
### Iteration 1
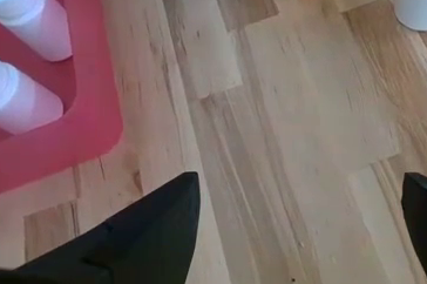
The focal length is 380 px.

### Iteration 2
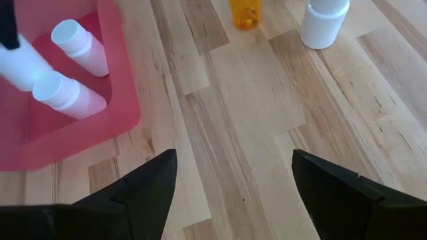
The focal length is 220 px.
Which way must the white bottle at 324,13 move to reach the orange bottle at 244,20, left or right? left
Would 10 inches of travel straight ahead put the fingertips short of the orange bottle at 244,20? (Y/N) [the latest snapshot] N
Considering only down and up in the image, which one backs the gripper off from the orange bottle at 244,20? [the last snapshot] down
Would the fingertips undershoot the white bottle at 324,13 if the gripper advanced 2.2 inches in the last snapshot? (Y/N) Y
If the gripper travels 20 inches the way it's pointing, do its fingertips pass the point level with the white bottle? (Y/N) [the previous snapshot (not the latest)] Y
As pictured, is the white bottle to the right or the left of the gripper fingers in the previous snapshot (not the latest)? left
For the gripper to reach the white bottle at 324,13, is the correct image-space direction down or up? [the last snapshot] up
